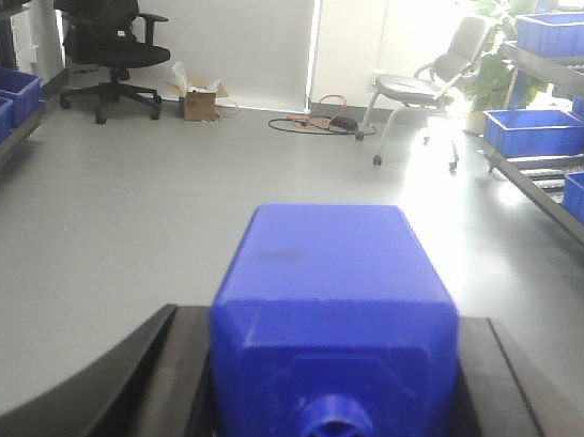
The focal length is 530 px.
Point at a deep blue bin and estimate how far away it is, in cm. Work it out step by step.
Pixel: (335, 315)
Endpoints: (213, 353), (456, 353)
Size in pixels = 456 − 213 = 243 px
True size ≈ 4.2 cm
Depth = focal length × true size / size in pixels = 530 × 4.2 / 243 = 9.2 cm
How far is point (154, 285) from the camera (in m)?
1.816
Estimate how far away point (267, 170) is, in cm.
280.6
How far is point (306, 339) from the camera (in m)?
0.085
